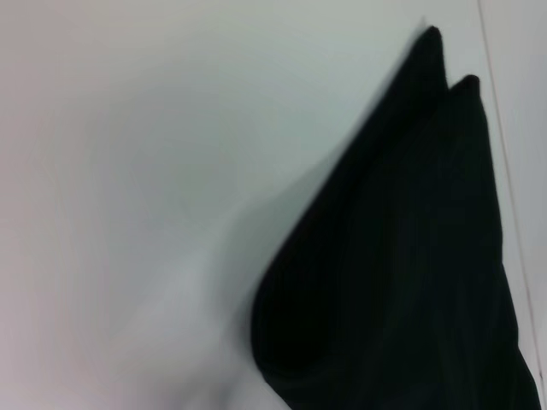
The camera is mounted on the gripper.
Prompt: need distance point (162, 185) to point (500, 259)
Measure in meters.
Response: 0.322

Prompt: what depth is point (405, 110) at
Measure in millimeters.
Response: 274

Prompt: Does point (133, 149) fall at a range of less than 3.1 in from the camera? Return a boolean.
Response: false

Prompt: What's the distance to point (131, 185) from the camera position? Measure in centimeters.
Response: 15.9

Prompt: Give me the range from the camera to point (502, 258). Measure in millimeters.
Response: 412

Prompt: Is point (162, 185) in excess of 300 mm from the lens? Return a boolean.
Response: false

